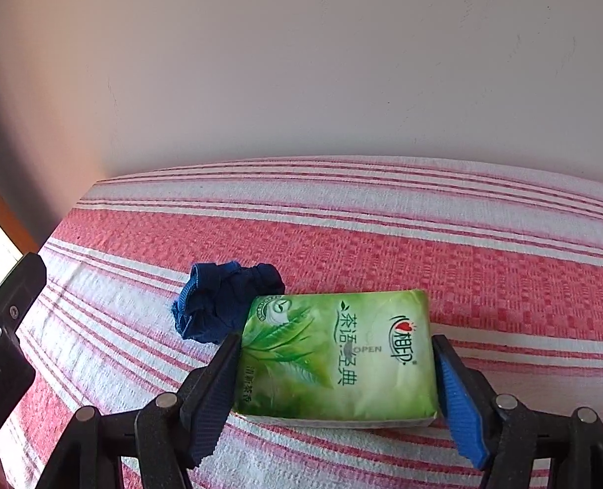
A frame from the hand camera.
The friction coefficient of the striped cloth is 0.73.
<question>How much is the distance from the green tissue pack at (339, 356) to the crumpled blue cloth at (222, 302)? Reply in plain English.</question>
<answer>Straight-line distance, the green tissue pack at (339, 356) to the crumpled blue cloth at (222, 302): 0.059 metres.</answer>
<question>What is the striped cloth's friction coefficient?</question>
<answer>0.73</answer>
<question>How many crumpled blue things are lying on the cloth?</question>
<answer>One</answer>
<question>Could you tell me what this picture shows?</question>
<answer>A green pack with Chinese writing sits between dark gripper fingers on a red-and-white striped cloth, with a crumpled dark blue fabric item just behind it and a plain pale wall beyond.</answer>
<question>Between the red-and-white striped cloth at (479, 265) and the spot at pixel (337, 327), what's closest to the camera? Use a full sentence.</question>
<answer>In the comparison between the red-and-white striped cloth at (479, 265) and the spot at pixel (337, 327), the closer to the camera is the spot at pixel (337, 327).</answer>
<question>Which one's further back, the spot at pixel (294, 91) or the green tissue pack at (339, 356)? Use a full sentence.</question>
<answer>For the spot at pixel (294, 91) versus the green tissue pack at (339, 356), the deeper object is the spot at pixel (294, 91).</answer>
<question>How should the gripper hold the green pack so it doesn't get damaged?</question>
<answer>Gently, without squeezing hard</answer>
